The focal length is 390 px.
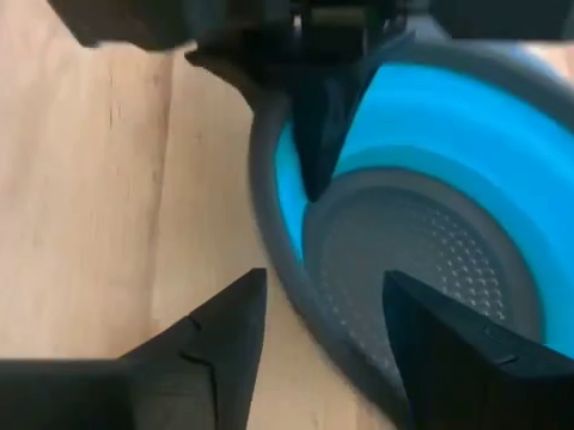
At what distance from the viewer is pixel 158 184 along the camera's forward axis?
219mm

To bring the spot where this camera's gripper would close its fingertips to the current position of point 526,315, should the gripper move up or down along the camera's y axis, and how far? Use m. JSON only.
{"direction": "down", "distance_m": 0.031}

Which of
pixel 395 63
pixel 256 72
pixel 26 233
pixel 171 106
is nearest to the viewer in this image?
pixel 256 72

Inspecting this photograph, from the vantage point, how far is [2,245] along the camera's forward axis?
194 millimetres

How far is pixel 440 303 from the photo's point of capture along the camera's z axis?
0.264 feet

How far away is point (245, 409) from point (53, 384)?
0.190 ft

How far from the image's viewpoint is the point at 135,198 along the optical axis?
0.21 metres

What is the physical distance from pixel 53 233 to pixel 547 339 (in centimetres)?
25.2

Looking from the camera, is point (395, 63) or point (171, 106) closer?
point (395, 63)

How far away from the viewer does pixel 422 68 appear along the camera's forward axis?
17.5cm

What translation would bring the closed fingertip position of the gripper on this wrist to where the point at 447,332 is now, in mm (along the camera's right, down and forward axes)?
(16, 2, -40)

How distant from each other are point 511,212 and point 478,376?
16.0 centimetres

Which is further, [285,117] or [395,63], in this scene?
[395,63]

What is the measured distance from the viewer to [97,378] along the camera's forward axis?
3.4 centimetres

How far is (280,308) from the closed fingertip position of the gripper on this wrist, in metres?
0.11

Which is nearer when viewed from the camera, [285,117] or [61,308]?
[285,117]

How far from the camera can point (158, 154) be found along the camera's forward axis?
0.22 metres

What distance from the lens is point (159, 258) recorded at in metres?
0.21

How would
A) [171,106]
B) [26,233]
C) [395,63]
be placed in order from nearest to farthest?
[395,63] < [26,233] < [171,106]

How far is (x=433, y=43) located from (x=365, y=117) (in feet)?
0.14

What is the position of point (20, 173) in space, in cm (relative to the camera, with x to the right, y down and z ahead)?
(-13.9, -2.2, 20.4)

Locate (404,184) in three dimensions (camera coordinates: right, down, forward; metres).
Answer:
(0.062, -0.016, 0.201)

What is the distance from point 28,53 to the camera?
0.22 metres

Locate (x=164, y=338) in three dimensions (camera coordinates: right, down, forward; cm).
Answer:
(-2.1, 2.1, 6.6)

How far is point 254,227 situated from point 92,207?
87 millimetres

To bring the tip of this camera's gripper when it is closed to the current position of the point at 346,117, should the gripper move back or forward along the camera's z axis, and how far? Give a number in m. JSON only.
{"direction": "forward", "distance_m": 0.045}

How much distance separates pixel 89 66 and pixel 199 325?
21.5 centimetres
